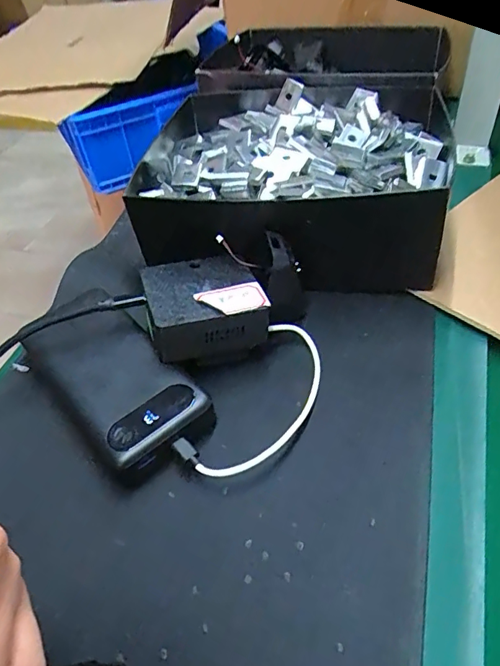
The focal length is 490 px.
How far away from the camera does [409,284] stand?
377 millimetres

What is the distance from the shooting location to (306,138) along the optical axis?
15.46 inches

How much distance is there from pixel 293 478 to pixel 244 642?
88mm

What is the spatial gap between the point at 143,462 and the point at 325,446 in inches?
4.39

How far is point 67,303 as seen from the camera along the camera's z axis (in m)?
0.39

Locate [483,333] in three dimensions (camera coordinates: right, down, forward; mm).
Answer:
(169, 1, 356)

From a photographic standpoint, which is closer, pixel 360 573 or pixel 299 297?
pixel 360 573

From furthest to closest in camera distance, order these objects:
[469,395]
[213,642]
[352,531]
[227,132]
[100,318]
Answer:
[227,132] > [100,318] > [469,395] > [352,531] > [213,642]

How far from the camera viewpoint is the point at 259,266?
355mm

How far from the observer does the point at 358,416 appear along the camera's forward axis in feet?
1.05

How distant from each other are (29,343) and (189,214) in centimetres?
15.0

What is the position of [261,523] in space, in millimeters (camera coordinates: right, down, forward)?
(6, 107, 275)

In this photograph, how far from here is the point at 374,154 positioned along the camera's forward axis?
379mm

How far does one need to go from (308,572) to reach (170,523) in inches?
3.22

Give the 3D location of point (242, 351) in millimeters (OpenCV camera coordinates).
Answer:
(-5, 13, 349)

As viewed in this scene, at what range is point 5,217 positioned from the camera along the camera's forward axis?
1894 millimetres

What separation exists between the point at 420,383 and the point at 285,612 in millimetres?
170

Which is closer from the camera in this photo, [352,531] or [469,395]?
[352,531]

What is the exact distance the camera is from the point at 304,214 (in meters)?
0.35

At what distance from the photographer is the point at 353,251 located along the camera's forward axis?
1.208 ft

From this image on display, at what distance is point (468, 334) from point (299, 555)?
206 mm

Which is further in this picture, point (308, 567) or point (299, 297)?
point (299, 297)

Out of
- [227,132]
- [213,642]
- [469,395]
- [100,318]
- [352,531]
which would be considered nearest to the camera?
[213,642]
